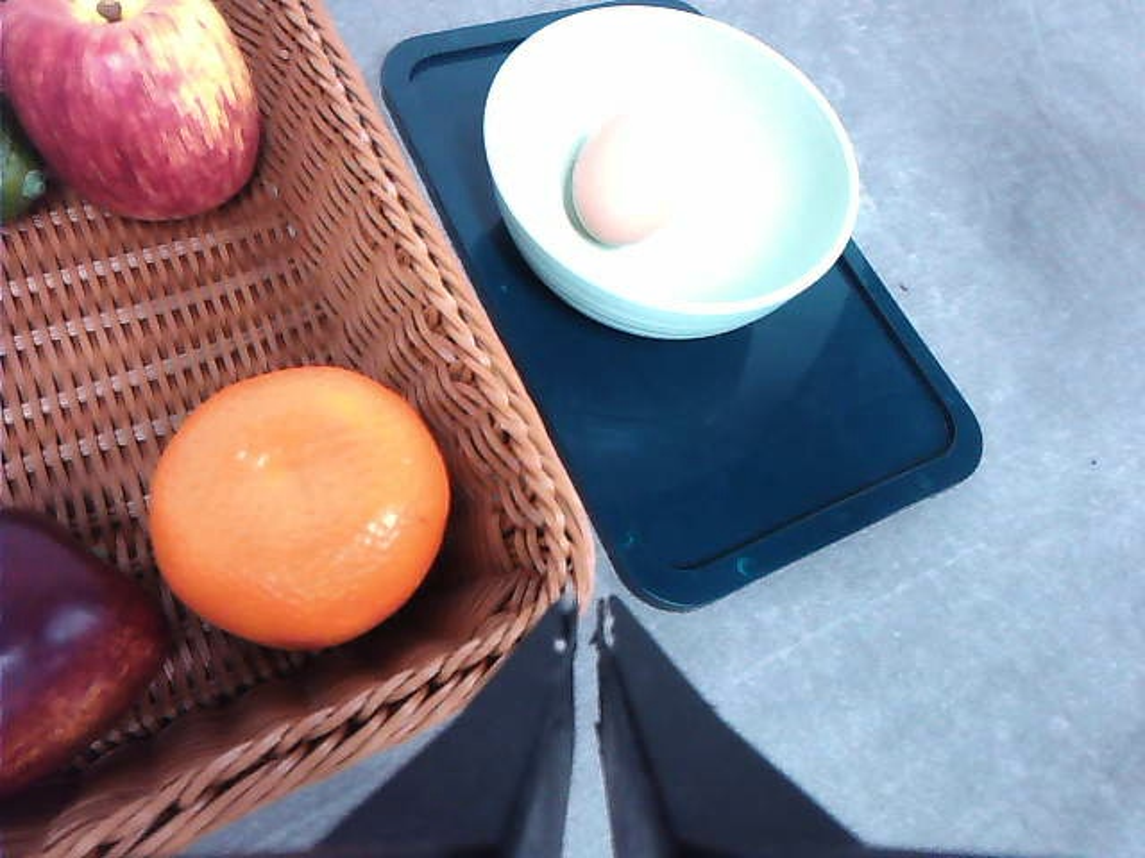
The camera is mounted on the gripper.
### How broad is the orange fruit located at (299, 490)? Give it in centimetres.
Approximately 7.3 centimetres.

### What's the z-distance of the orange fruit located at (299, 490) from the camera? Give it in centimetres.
Approximately 20.1 centimetres.

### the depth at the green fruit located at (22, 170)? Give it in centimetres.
Approximately 25.7 centimetres.

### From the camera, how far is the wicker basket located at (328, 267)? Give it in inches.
Approximately 11.2 inches.

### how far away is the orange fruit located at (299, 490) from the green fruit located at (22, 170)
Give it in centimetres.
Approximately 15.6 centimetres.

